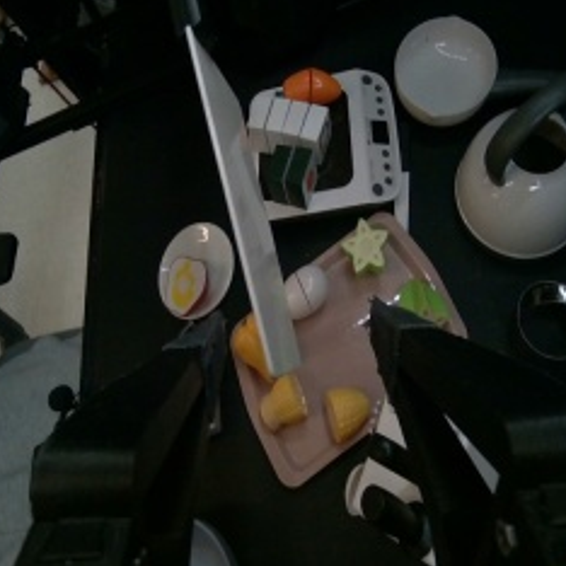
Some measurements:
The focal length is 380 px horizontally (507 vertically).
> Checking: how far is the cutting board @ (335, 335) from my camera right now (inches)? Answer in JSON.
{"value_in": 16.0}
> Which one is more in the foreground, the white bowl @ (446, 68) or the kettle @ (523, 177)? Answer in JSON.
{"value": "kettle"}
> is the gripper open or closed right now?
It's open, with a wide gap between the fingers.
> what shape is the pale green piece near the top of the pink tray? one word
Star
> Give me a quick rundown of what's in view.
A dark table holds a pink tray with toy food pieces, plus a white appliance with buttons that has more toy food on top. A kettle and a white bowl sit on the right, and a small dish with a toy food piece is on the left. A long flat white panel stands up across the middle, and dark gripper fingers reach in from the bottom.
